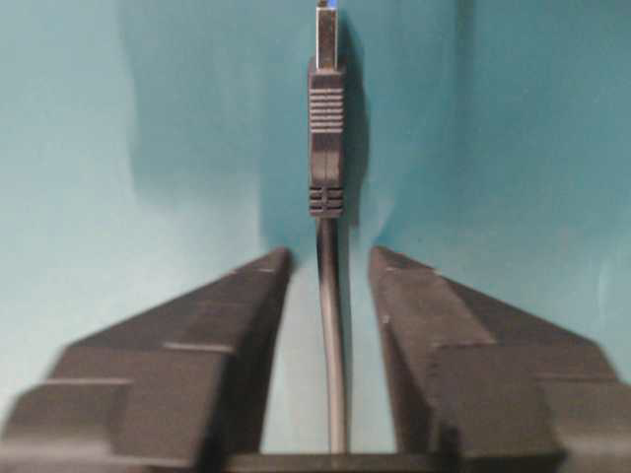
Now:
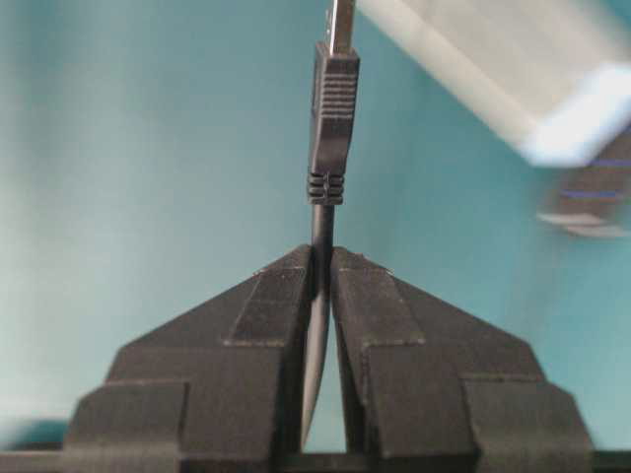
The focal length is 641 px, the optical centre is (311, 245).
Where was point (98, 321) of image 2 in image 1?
out of view
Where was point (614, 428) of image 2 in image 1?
out of view
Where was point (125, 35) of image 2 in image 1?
out of view
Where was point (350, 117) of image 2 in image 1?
moved
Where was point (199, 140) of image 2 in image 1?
out of view
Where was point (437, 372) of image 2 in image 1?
on the gripper
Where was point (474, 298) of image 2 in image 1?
out of view
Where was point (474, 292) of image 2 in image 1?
out of view
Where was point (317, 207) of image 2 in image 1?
moved
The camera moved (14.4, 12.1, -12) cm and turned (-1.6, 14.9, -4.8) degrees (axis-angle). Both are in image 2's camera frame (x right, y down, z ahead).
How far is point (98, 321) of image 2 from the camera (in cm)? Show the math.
Same point in image 1: out of view, so can't triangulate
Estimated depth ~ 38.5 cm
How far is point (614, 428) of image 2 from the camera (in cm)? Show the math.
Same point in image 1: out of view, so can't triangulate
Estimated depth ~ 49.3 cm
